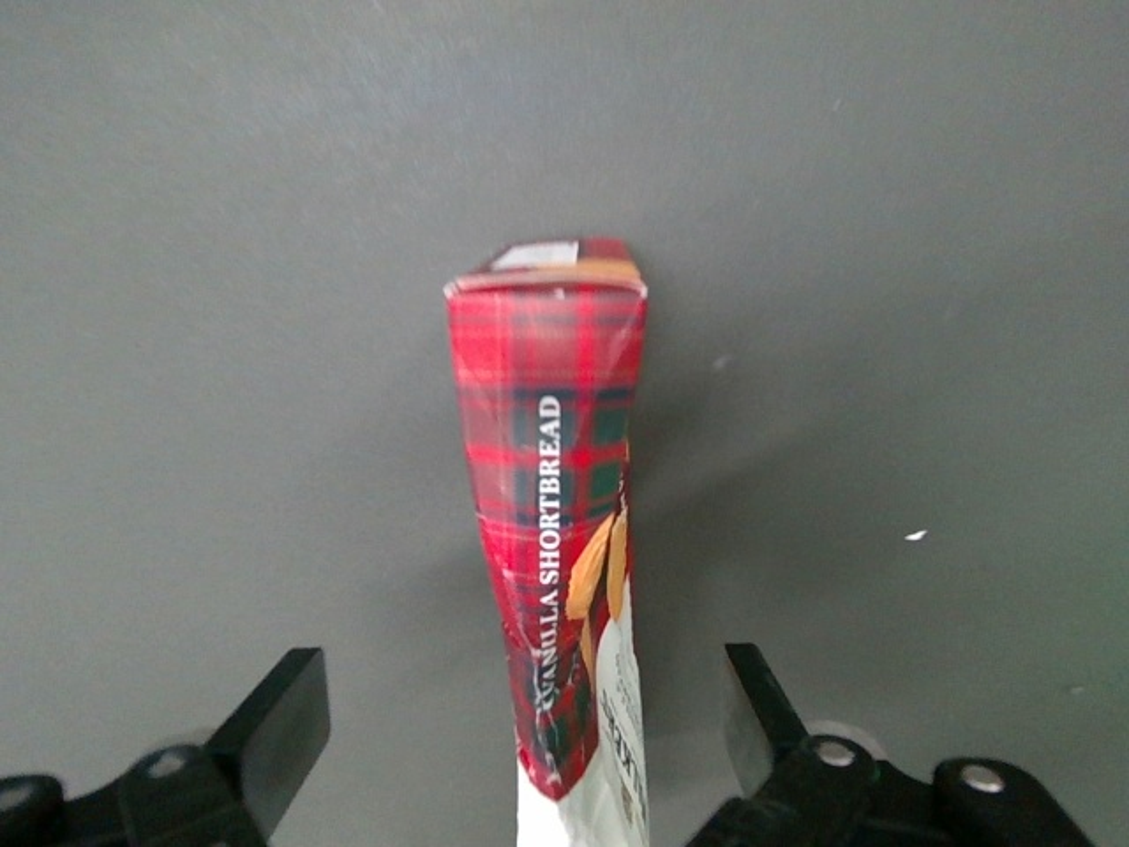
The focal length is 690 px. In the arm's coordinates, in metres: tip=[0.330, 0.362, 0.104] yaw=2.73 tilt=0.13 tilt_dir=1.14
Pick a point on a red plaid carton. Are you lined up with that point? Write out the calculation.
Red plaid carton: at (556, 530)
Where the gripper would land: (520, 636)
Gap right in the picture ≈ 0.010 m
Gap up in the picture ≈ 0.029 m
Picture right, in the arm's axes = (cos(yaw), sin(yaw)) = (cos(2.73), sin(2.73)) = (-0.916, 0.400)
Picture up, in the arm's axes = (-sin(yaw), cos(yaw)) = (-0.400, -0.916)
Move = gap right * picture right + gap up * picture up = 0.010 * (-0.916, 0.400) + 0.029 * (-0.400, -0.916) = (-0.021, -0.023) m
Target = tip + move = (0.330, 0.362) + (-0.021, -0.023) = (0.309, 0.339) m
Distance to move = sqrt((-0.021)^2 + (-0.023)^2) = 0.031 m
Lined up (within 0.02 m)? 0.031 >= 0.02, so no
